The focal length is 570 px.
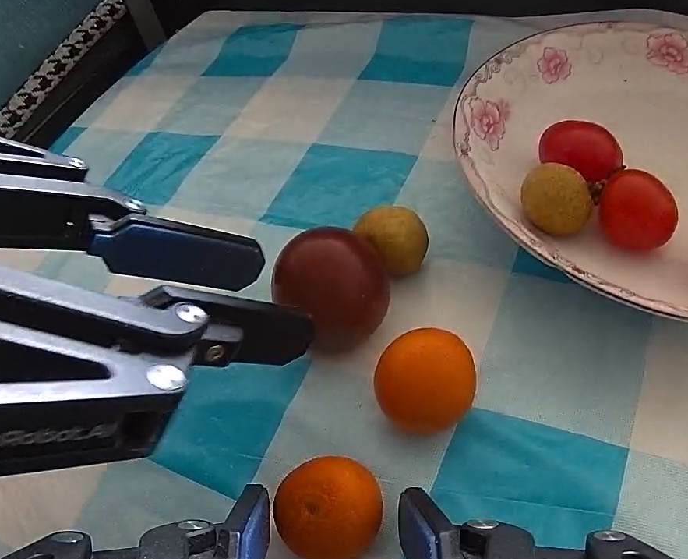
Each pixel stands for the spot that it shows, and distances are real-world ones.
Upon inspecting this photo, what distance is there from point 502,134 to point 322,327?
115 millimetres

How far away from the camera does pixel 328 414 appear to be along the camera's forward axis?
189 millimetres

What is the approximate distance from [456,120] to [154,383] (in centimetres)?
16.3

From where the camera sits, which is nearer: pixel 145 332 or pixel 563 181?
pixel 145 332

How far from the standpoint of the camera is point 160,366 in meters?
0.108

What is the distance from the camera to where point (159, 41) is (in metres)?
0.445

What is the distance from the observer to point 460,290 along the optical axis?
209 millimetres

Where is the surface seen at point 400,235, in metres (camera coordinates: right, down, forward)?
(0.020, -0.016, 0.205)

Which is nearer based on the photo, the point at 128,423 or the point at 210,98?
the point at 128,423

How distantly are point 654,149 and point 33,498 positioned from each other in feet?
0.960

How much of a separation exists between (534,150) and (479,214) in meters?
0.038

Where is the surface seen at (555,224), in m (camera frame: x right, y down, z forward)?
(0.073, -0.021, 0.192)

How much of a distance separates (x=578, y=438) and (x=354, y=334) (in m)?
0.080

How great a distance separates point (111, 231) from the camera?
15.5 cm

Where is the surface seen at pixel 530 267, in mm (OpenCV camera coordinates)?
(69, -6, 209)

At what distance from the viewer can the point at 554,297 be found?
0.651ft

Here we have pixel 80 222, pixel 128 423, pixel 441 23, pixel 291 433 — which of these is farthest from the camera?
pixel 441 23

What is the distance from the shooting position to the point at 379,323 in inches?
7.69

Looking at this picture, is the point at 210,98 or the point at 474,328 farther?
the point at 210,98

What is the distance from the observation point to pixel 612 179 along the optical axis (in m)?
0.187

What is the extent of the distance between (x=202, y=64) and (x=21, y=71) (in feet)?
0.440

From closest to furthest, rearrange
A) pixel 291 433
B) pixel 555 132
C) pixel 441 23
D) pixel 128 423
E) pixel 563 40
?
1. pixel 128 423
2. pixel 291 433
3. pixel 555 132
4. pixel 563 40
5. pixel 441 23

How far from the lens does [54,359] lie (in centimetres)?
9.2
